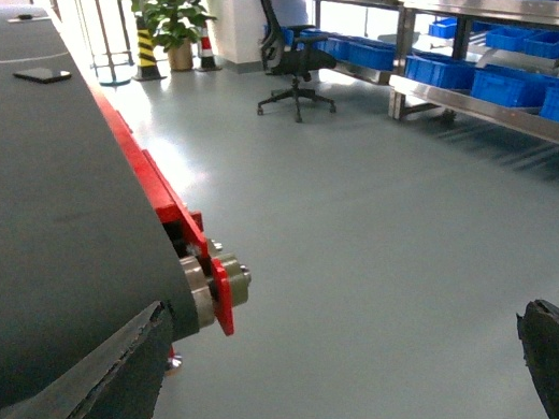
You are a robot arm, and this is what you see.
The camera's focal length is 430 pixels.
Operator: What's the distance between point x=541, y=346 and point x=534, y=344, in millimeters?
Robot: 3 mm
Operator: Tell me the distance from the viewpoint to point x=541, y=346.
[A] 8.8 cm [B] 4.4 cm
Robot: [A]
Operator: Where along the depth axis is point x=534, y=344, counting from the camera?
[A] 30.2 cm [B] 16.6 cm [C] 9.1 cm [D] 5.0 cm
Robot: [C]
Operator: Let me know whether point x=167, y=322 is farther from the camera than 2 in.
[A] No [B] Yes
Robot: [B]
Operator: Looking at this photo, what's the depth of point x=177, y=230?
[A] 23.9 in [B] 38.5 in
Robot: [A]
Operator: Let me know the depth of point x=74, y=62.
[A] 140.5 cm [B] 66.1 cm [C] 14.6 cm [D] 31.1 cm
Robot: [A]
